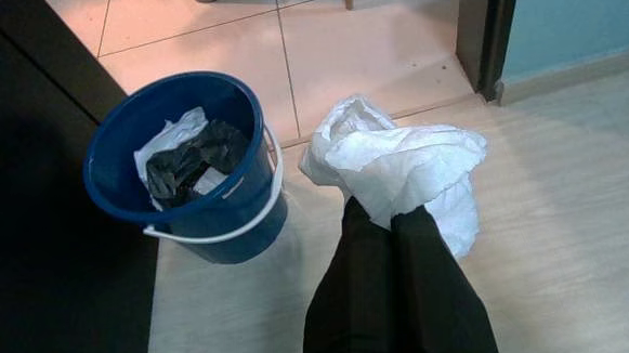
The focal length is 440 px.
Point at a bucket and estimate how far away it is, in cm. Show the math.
Position in the image: (234, 221)
Opposite edges: (160, 237), (238, 80)
Size in the image = √((238 - 160)² + (237 - 80)²) = 175 px
Actual size ≈ 28.1 cm
Distance from the camera = focal length · actual size / size in the image = 440 · 28.1 / 175 = 70.7 cm
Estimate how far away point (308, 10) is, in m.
1.26
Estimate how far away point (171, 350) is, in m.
0.79
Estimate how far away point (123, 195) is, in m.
0.71
